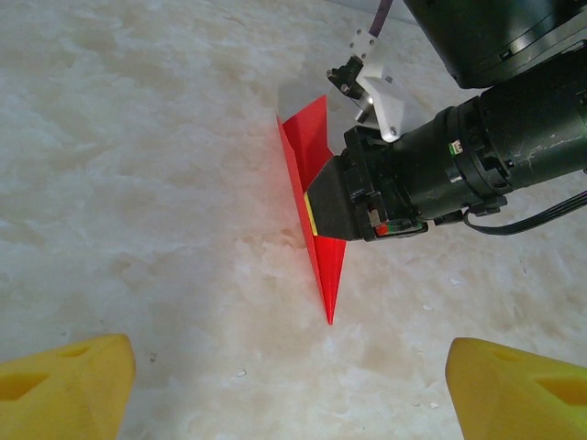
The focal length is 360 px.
Input: Measure the gap from the fingertips to the red paper plane at <323, 266>. Report lengths in mm.
Output: 196
